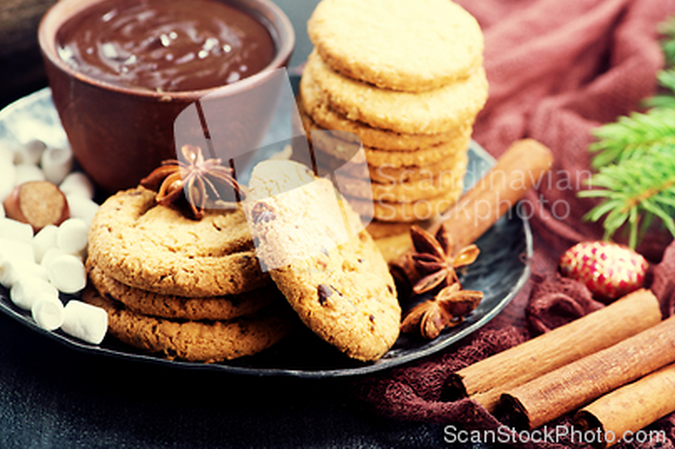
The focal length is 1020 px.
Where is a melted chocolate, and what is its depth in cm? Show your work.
Location: (166, 42)
Edges: (57, 39), (274, 45)
Size in pixels = √((274 - 57)² + (45 - 39)²) = 217 px
True size ≈ 7.5 cm
Distance from the camera = focal length · true size / size in pixels = 1020 · 7.5 / 217 = 35.3 cm
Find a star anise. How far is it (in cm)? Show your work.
Location: (191, 181)
Edges: (141, 181), (236, 181)
Size in pixels = 236 - 141 = 95 px
True size ≈ 3.0 cm
Distance from the camera = focal length · true size / size in pixels = 1020 · 3.0 / 95 = 32.2 cm
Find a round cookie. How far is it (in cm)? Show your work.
Location: (196, 332)
Edges: (82, 297), (286, 334)
Size in pixels = √((286 - 82)² + (334 - 297)²) = 207 px
True size ≈ 6.0 cm
Distance from the camera = focal length · true size / size in pixels = 1020 · 6.0 / 207 = 29.6 cm
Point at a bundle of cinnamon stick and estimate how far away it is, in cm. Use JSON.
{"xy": [622, 363], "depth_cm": 31.7}
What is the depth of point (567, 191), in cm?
40.2
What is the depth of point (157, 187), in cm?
32.3
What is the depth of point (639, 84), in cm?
43.5
